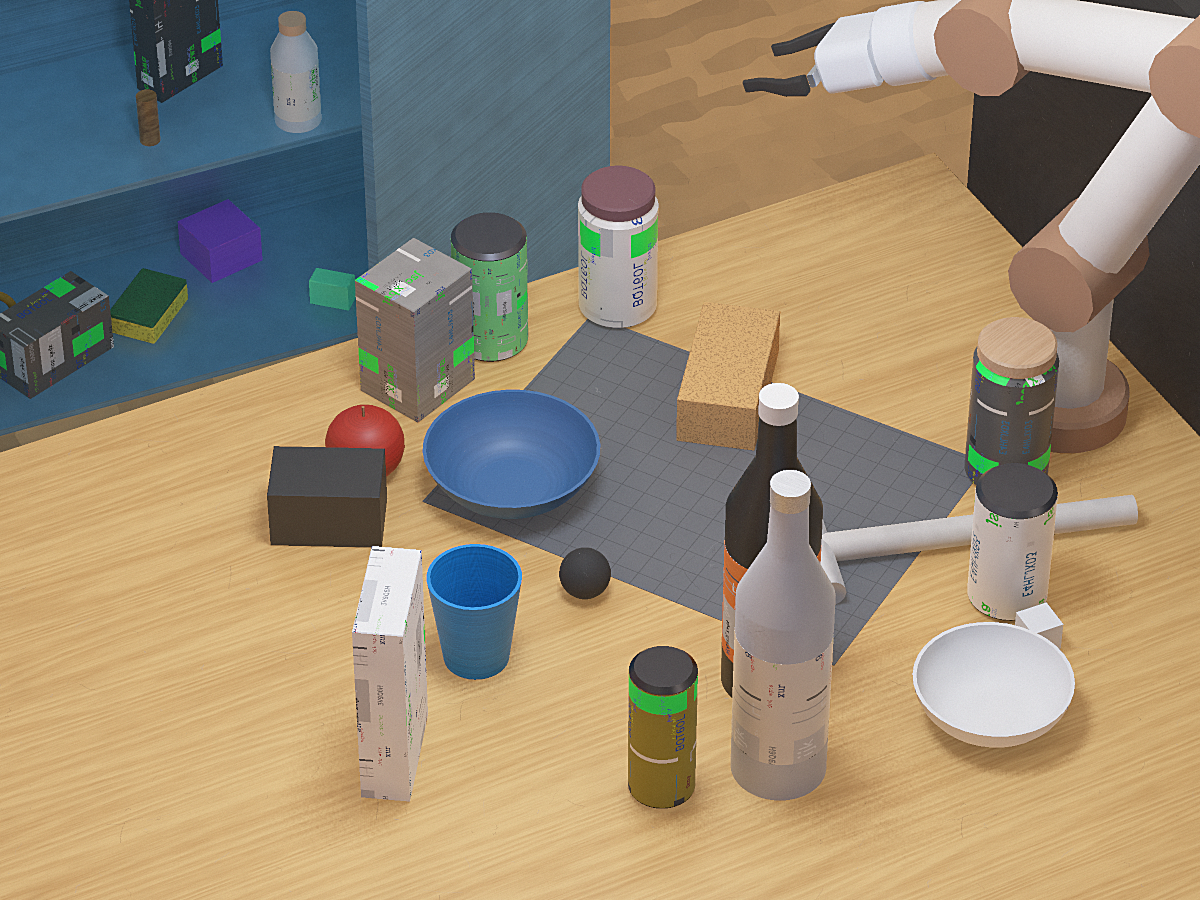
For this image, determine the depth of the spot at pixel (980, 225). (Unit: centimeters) 371 centimetres
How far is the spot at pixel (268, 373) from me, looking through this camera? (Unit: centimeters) 356 centimetres
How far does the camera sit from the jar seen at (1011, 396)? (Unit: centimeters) 335 centimetres
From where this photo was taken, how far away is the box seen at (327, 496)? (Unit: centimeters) 335 centimetres
